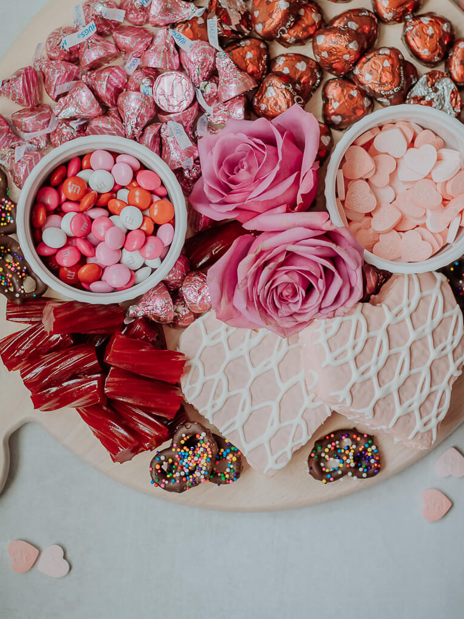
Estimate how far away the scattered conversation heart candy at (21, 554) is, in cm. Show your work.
Edge pixels: (22, 540), (22, 572)
Actual size ~ 2.2 cm
Apparent size = 572 - 540 = 32 px
Focal length ~ 980 px
Distance = focal length * actual size / apparent size = 980 * 2.2 / 32 = 67.4 cm
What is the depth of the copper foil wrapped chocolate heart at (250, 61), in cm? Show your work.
Edge pixels: (255, 38), (256, 84)
Actual size ~ 2.8 cm
Apparent size = sqrt((256 - 255)**2 + (84 - 38)**2) = 46 px
Distance = focal length * actual size / apparent size = 980 * 2.8 / 46 = 59.7 cm
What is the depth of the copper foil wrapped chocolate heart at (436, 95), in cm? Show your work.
Edge pixels: (407, 93), (460, 109)
Actual size ~ 3.4 cm
Apparent size = sqrt((460 - 407)**2 + (109 - 93)**2) = 55 px
Distance = focal length * actual size / apparent size = 980 * 3.4 / 55 = 60.6 cm
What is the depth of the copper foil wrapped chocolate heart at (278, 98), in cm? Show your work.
Edge pixels: (253, 110), (297, 91)
Actual size ~ 2.9 cm
Apparent size = sqrt((297 - 253)**2 + (110 - 91)**2) = 48 px
Distance = focal length * actual size / apparent size = 980 * 2.9 / 48 = 59.2 cm
